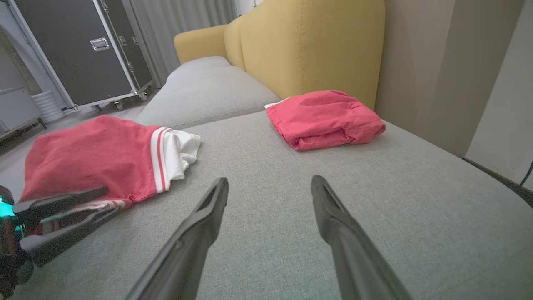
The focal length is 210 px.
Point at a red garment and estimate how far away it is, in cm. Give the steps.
Pixel: (321, 119)
Edges: (273, 124), (375, 113)
Apparent span = √((375 - 273)² + (124 - 113)²) = 103 px
Physical span ≈ 16.5 cm
Distance from the camera = focal length × physical span / apparent span = 210 × 16.5 / 103 = 33.6 cm
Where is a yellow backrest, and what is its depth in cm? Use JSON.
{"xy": [311, 40], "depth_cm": 57.5}
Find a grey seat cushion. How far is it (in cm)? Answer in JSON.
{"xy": [447, 222], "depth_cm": 20.3}
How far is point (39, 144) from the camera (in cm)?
24.9
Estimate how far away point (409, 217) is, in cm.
20.9
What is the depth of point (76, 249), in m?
0.213
